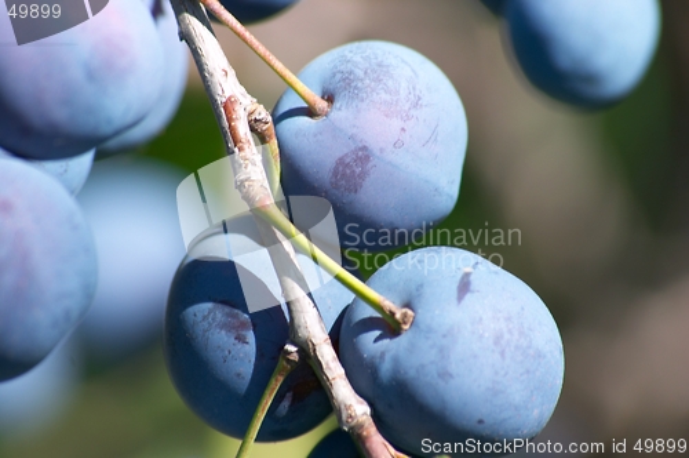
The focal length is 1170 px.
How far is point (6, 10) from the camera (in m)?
0.15
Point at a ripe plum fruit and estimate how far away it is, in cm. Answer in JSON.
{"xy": [375, 141], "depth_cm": 15.9}
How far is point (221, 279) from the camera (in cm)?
16.0
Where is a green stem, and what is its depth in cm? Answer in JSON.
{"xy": [338, 271], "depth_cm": 14.7}
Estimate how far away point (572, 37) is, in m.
0.19
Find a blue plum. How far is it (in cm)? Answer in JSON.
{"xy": [241, 335], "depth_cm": 15.7}
